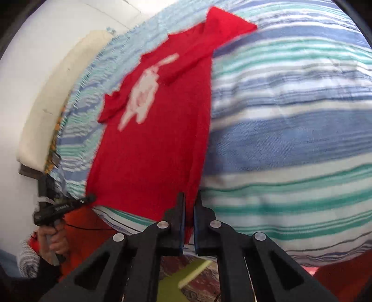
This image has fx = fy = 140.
So how far away from us is the sweater @ (149, 149) in this picture? Give it in centimetres.
Answer:
Maybe 19.6cm.
the depth at the spot at (110, 196)? Give it in centimetres.
Answer:
Estimated at 23.3cm.
Does the camera see the spot at (230, 90) at a greater distance than the spot at (207, 231)? Answer yes or no.
Answer:
Yes.
Guess how far the spot at (134, 200) is from the lens. Give it in centimetres.
Answer:
It's 18.4cm away.
From where the camera is, is the spot at (276, 190) the more distant one compared to the spot at (161, 161)? Answer yes or no.
Answer:
No.
Let me know the depth of the spot at (156, 139). Give it in centimetres.
Answer:
19.2cm.
